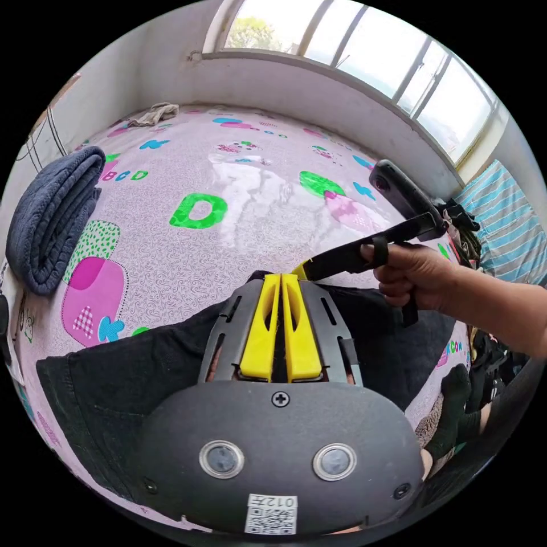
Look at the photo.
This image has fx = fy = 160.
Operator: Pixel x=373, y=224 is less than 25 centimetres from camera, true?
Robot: No.
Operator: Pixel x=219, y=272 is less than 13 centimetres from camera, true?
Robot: No.
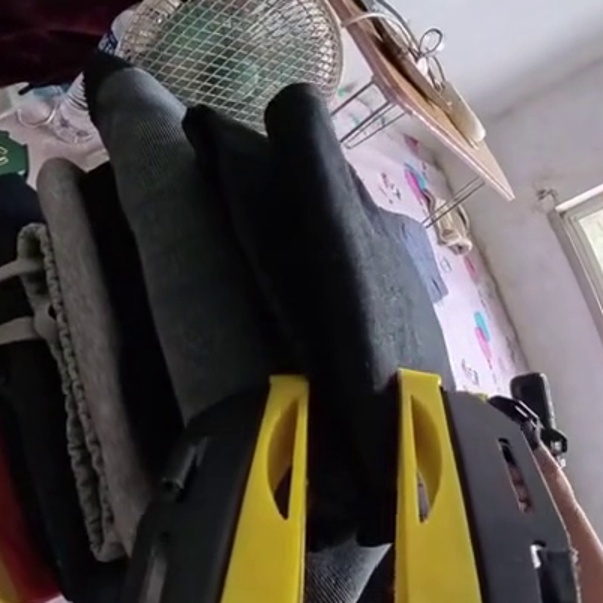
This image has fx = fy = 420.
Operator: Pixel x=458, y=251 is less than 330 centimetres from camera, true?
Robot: Yes.
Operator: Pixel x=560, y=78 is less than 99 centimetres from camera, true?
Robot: No.
